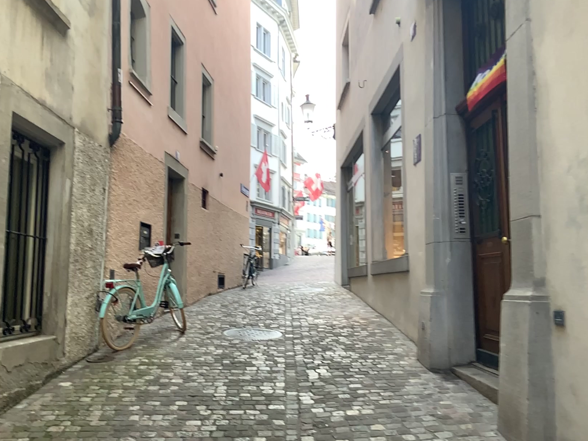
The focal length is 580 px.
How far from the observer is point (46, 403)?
13.7 feet

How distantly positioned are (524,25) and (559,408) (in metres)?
2.24

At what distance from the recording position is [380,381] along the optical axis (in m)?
4.72

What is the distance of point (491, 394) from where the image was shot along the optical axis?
4278 mm

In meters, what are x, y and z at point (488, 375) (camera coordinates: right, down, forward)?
(1.52, 1.21, 4.59)

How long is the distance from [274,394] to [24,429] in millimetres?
1758

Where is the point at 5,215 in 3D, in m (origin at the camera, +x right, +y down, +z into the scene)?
(-2.07, -0.04, 4.09)

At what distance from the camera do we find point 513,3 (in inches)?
147

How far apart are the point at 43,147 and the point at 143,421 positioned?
2416mm

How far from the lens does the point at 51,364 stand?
191 inches

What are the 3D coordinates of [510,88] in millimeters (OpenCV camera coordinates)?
(1362, -835, 3688)

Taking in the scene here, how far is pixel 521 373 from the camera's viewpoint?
3.24 meters

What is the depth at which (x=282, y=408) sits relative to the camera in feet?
13.5

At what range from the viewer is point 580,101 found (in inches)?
114

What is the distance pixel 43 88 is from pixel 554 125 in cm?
377

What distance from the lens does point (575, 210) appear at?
117 inches

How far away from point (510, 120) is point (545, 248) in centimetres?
88

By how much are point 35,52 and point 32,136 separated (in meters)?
0.65

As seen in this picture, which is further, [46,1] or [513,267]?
[46,1]
